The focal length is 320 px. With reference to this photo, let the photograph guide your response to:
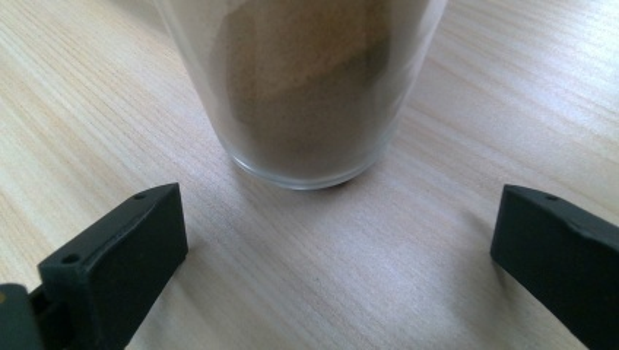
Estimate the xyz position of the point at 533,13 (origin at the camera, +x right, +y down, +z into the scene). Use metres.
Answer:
(0.137, -0.099, 0.191)

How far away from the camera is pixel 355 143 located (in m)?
0.112

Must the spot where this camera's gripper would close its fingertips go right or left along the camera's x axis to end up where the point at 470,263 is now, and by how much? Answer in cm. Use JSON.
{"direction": "right", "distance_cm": 5.4}

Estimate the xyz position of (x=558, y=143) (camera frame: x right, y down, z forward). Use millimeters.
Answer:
(118, -15, 148)

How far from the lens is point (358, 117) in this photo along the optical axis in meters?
0.099

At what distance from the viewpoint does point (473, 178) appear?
140 millimetres

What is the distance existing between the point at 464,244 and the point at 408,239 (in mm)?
23

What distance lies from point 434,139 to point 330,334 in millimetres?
97

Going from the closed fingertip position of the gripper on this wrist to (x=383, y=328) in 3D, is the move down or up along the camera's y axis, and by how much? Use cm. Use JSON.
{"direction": "down", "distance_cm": 4.6}

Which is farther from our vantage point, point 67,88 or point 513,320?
point 67,88

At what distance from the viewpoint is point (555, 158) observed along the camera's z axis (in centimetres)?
14.5

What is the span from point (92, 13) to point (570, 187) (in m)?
0.265

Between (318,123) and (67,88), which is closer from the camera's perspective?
(318,123)

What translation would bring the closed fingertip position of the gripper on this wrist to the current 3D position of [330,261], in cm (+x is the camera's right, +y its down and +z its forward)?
(0.0, 2.5, 1.0)

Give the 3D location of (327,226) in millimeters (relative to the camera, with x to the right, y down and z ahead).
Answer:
(8, 21, 129)

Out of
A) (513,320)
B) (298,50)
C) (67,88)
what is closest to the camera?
(298,50)

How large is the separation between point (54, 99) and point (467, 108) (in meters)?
0.204

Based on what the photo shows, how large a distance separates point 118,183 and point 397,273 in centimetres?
12.2

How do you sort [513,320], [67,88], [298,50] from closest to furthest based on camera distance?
[298,50]
[513,320]
[67,88]

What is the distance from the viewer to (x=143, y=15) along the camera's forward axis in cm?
18.8

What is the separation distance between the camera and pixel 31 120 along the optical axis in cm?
14.9

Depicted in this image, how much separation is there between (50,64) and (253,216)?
13.9 centimetres

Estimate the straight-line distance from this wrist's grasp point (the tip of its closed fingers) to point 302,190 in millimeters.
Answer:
26

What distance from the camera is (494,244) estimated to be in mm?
107

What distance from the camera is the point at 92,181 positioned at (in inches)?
5.35

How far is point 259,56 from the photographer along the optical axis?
0.245ft

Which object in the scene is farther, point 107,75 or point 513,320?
point 107,75
